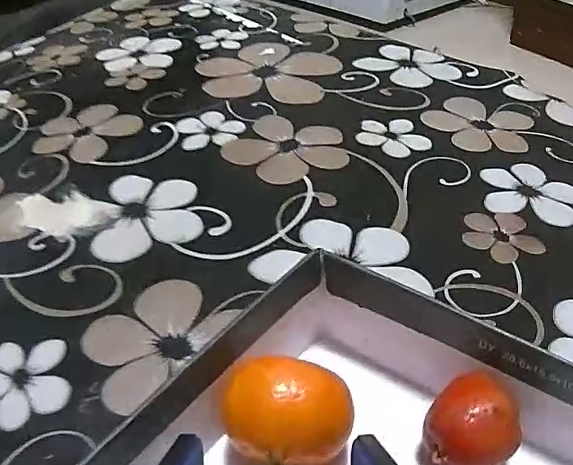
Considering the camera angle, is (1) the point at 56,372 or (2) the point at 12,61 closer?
(1) the point at 56,372

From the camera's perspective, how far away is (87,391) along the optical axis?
215 millimetres

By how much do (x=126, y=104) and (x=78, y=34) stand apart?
17.5 cm

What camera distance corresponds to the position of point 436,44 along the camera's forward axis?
1.673 m

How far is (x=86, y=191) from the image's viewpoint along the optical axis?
31.9 centimetres

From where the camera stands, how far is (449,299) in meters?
0.248

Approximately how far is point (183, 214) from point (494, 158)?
0.176 m

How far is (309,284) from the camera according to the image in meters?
0.208

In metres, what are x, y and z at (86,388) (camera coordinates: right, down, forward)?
(-0.076, 0.058, 0.217)

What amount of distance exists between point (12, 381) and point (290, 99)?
0.822 feet

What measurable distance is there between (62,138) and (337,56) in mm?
209

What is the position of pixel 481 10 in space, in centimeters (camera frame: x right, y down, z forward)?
(66.8, -78.0, 193.5)

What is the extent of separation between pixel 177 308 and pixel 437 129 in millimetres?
199

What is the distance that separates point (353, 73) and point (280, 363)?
0.295 m

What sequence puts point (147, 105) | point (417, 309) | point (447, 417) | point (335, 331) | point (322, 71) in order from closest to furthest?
point (447, 417) → point (417, 309) → point (335, 331) → point (147, 105) → point (322, 71)

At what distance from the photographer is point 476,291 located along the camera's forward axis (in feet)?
0.824

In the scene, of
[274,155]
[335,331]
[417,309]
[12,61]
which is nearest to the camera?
[417,309]

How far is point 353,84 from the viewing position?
0.408 m

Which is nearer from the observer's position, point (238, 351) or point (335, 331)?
point (238, 351)

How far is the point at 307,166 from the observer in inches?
12.92

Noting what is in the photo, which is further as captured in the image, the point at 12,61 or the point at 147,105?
the point at 12,61

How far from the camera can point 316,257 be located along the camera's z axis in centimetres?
20.7

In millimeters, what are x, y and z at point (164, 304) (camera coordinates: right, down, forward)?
(-51, 30, 250)
